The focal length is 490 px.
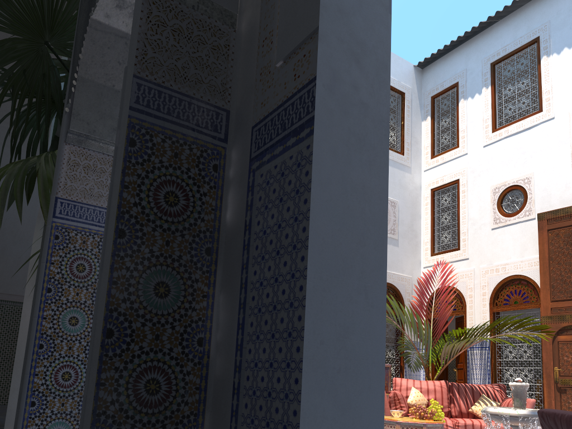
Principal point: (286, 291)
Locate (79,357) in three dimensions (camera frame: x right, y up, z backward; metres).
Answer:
(-0.87, -0.28, -2.06)

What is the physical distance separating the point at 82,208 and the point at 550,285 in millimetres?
4736

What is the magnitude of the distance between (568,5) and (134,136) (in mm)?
6297

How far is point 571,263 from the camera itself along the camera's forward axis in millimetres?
4993

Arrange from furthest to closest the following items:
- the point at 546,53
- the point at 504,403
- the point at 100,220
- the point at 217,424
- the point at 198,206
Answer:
the point at 546,53 → the point at 504,403 → the point at 100,220 → the point at 198,206 → the point at 217,424

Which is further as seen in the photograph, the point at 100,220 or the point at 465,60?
the point at 465,60

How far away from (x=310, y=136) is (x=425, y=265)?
6020 mm

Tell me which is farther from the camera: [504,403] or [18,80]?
[504,403]

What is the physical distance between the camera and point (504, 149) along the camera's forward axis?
594cm

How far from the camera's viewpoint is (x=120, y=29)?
2.22 metres

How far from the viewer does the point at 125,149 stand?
1.16m

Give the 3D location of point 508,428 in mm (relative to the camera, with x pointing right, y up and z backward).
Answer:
(1217, -750, -2682)

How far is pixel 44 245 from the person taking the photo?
2045 mm

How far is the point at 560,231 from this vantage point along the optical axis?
202 inches

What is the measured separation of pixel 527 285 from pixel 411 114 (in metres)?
3.07

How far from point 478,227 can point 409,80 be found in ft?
8.42

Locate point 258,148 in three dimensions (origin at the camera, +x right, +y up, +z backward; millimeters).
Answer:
(-64, 339, -1162)

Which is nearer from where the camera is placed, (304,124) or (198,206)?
(304,124)

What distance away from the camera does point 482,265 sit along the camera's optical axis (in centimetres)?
597

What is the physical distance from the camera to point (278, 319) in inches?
38.6

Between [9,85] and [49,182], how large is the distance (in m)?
0.72

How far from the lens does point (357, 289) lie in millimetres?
705

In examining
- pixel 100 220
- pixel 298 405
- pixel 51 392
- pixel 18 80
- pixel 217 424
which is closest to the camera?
pixel 298 405
